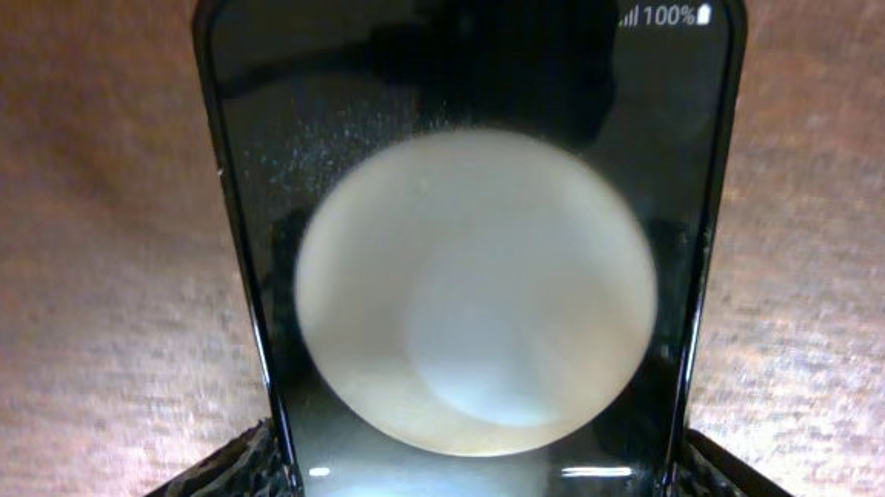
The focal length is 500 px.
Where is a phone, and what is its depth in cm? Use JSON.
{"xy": [602, 76], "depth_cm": 6.7}
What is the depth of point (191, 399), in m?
0.10
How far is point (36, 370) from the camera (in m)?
0.10
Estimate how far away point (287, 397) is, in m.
0.08
